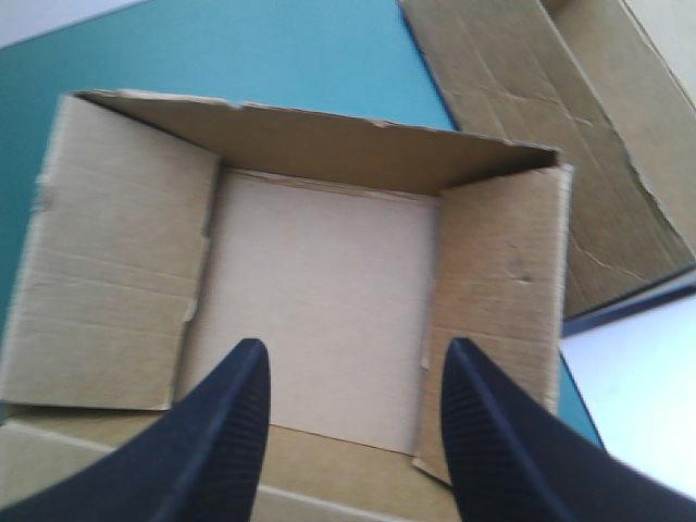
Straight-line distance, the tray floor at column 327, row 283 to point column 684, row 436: 10 in.
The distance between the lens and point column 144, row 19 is 17 in.
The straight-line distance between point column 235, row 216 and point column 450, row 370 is 12 in.
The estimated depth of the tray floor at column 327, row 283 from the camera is 14 in.
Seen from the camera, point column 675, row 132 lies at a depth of 13 in.
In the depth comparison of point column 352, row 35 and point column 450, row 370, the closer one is point column 450, row 370.
